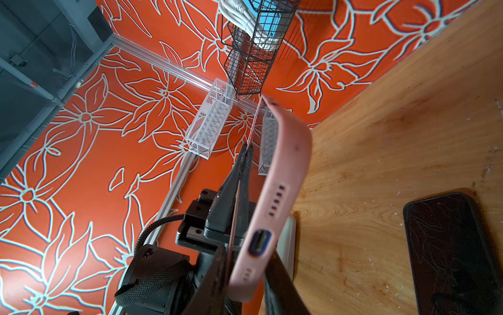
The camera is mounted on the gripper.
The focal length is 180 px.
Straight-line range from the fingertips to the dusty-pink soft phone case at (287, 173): 64 mm.
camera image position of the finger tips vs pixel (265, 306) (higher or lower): Higher.
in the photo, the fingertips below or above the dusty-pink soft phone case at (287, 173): Below.
